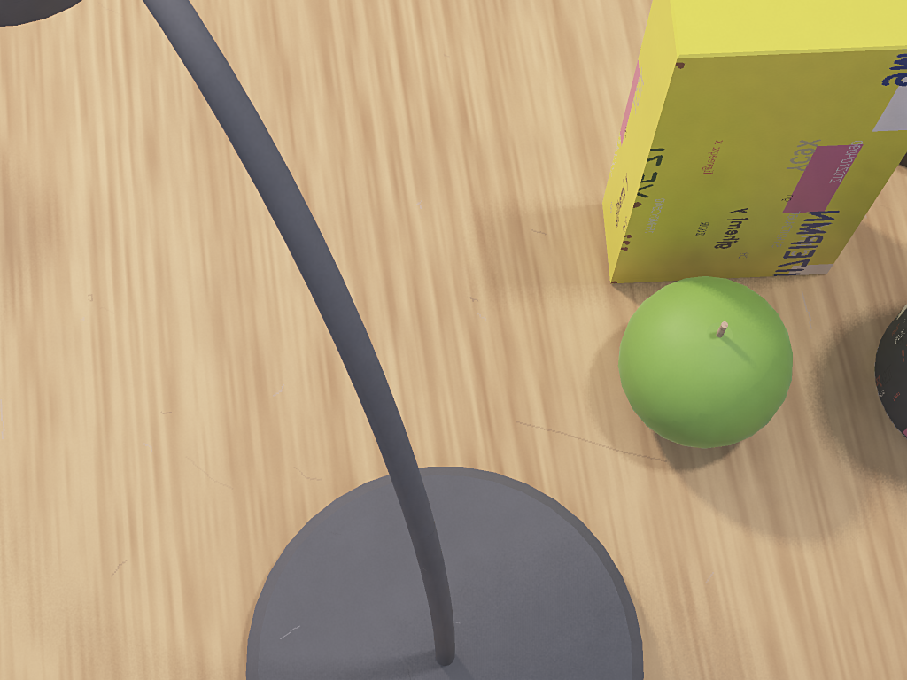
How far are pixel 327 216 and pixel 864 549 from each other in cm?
25.8

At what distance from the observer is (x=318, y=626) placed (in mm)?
534

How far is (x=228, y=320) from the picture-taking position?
1.954ft

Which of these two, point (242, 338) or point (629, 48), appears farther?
point (629, 48)

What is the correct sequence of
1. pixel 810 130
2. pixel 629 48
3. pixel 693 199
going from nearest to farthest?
pixel 810 130, pixel 693 199, pixel 629 48

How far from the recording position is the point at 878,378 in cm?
58.1

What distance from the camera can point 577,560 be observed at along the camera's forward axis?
21.42 inches

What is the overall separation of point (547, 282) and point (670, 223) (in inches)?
2.85

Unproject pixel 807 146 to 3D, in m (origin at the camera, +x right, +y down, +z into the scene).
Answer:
(0.122, -0.067, 0.495)

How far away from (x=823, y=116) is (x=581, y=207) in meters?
0.156

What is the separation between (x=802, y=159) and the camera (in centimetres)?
50.4

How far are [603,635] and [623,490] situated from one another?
6.3cm

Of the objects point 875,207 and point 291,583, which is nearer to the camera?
point 291,583

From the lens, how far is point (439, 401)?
0.584 metres

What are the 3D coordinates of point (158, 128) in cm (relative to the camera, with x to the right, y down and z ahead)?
(-12.8, -9.2, 62.6)

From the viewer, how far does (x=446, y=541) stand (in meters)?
0.546

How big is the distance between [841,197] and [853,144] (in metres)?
0.042

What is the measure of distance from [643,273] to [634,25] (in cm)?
12.6

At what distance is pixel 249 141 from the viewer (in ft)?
0.891

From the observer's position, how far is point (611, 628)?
0.535m

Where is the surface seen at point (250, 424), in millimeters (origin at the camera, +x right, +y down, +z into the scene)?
(-82, 34, 580)

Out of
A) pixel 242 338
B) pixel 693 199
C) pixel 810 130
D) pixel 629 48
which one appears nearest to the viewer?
pixel 810 130

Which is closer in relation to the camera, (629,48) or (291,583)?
(291,583)
